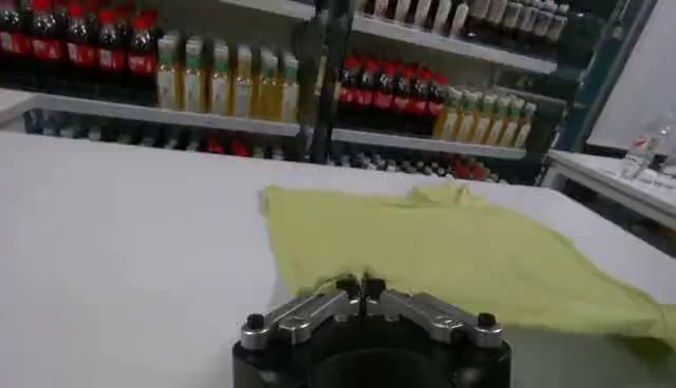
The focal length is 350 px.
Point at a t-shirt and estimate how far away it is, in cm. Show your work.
Position in the image: (465, 258)
Opposite edges: (268, 222), (616, 277)
Span in pixels = √((616 − 268)² + (277 − 222)²) = 352 px
Actual span ≈ 54.0 cm
Depth = focal length × actual span / span in pixels = 350 × 54.0 / 352 = 53.7 cm
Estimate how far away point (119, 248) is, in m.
0.373
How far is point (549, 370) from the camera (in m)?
0.343
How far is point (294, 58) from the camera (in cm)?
112.2
